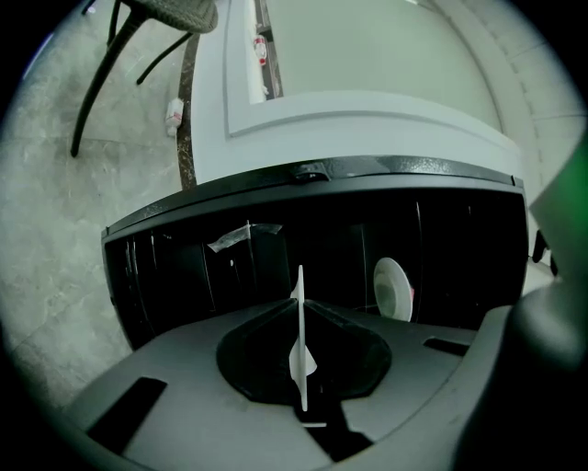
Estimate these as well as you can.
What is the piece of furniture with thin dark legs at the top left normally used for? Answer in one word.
Sitting
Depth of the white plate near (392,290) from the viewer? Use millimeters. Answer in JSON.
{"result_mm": 222}
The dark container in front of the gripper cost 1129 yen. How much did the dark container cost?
The dark container cost 1129 yen.
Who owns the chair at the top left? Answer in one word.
Unknown
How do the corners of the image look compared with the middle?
The corners fade to black, while the middle is brighter.
